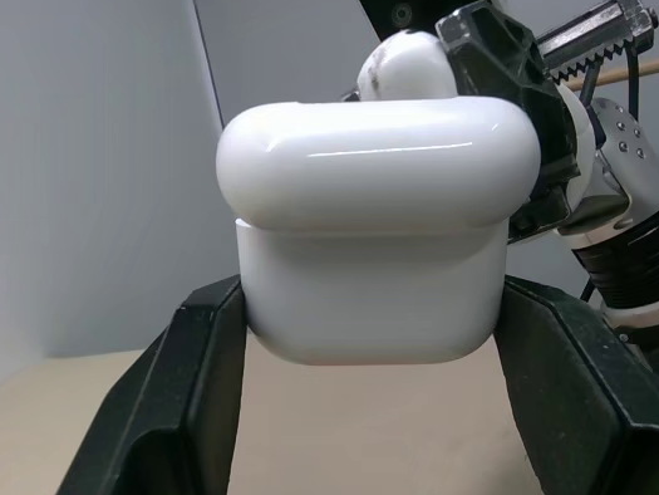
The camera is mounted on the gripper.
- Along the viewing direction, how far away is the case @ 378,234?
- 3.1 in
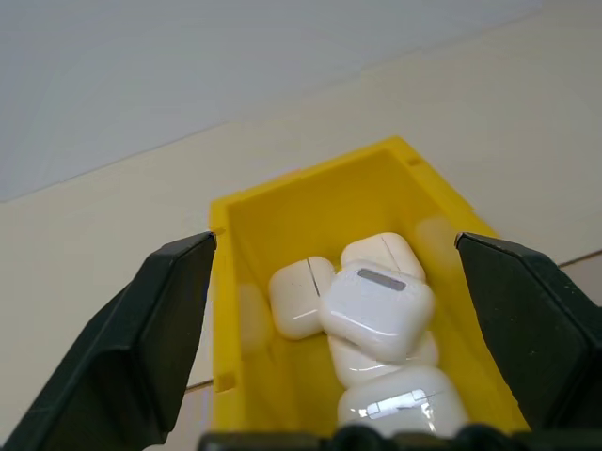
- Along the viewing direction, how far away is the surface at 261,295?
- 7.8 in
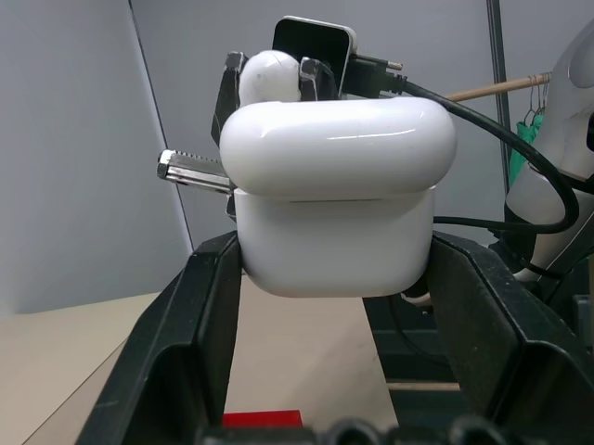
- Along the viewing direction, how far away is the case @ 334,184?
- 3.0 in
